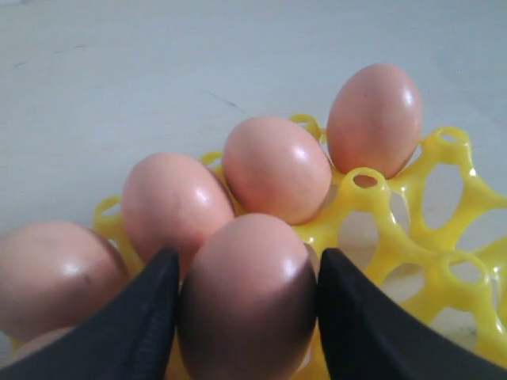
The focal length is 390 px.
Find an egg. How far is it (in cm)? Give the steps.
Location: (276, 168)
Edge pixels: (223, 152), (330, 185)
Size in pixels = sqrt((330 - 223)**2 + (185 - 152)**2) = 112 px
Physical size ~ 4.7 cm
Distance from the camera = focal length * physical size / size in pixels = 390 * 4.7 / 112 = 16.4 cm
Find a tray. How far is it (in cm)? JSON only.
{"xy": [444, 229], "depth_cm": 17.7}
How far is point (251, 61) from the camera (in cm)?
31.2
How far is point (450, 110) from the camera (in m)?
0.26
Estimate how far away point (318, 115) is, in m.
0.26
